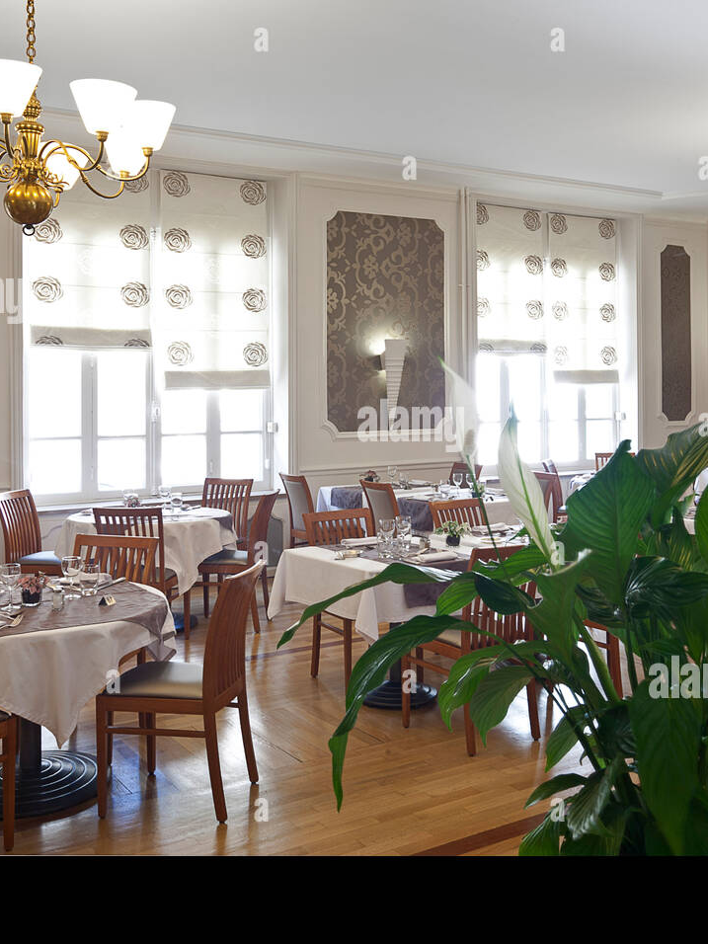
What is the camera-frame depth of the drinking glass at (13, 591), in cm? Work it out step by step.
Opposite edges: (10, 563), (11, 613)
Physical span across the view ≈ 20.7 cm
Apparent span = √((11 - 10)² + (613 - 563)²) = 50 px
Focal length ≈ 980 px
Distance from the camera = focal length × physical span / apparent span = 980 × 20.7 / 50 = 405.7 cm
